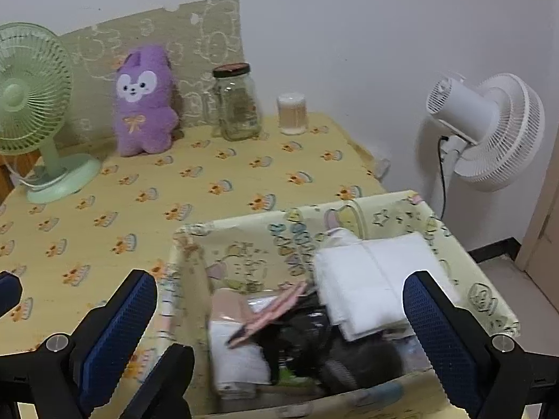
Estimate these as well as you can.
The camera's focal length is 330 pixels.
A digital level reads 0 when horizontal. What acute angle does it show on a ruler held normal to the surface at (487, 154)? 29°.
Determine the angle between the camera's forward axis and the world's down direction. 55°.
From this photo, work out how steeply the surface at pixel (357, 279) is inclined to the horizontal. 5°.
